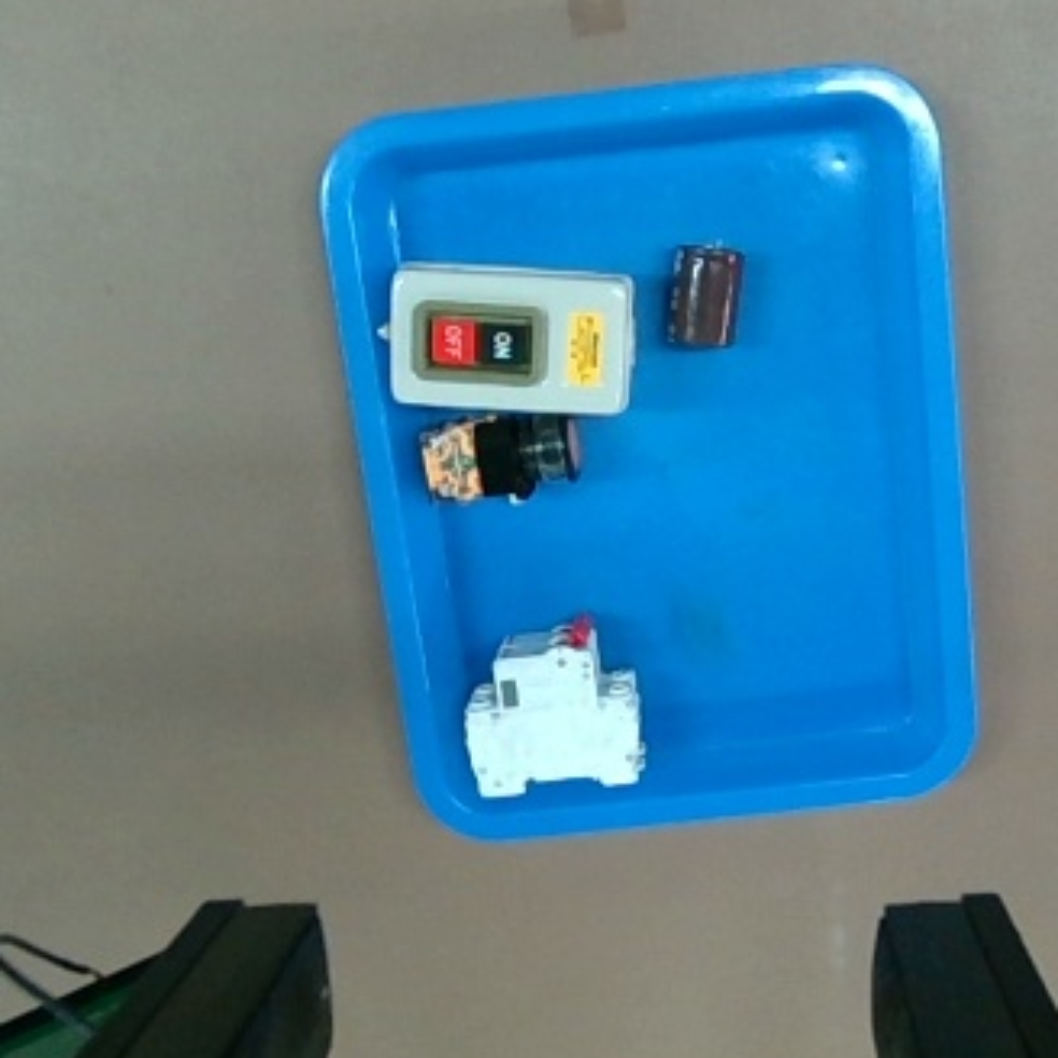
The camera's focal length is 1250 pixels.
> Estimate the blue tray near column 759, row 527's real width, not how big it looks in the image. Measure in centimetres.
I'd say 26.2 cm.
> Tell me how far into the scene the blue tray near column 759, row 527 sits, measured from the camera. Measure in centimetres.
Depth: 58.7 cm.
